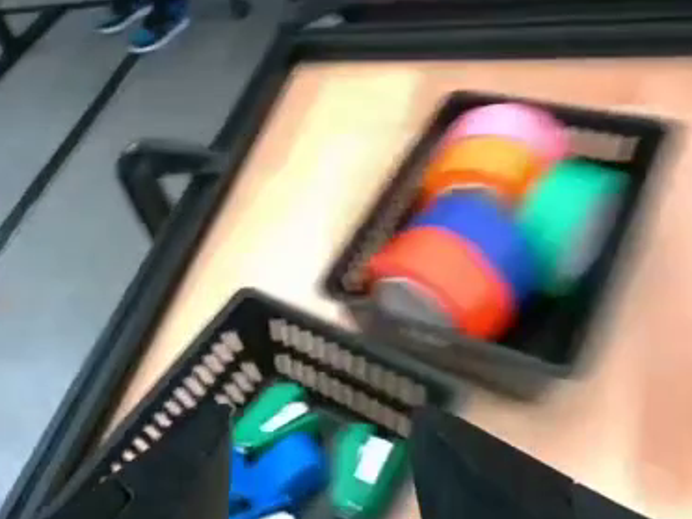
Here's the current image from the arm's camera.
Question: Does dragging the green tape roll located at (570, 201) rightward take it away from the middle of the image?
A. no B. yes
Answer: B

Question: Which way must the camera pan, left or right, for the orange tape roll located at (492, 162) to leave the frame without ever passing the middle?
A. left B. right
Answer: A

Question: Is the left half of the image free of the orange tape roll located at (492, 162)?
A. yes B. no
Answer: A

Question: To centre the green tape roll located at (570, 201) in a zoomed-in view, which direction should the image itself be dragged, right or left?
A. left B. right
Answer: A

